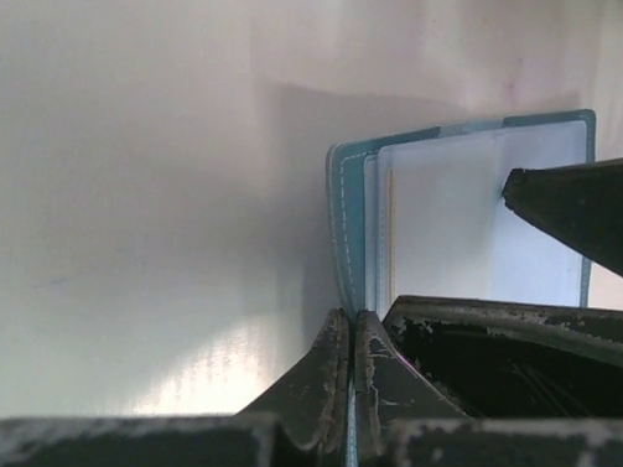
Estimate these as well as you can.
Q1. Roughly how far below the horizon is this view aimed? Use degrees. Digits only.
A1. 56

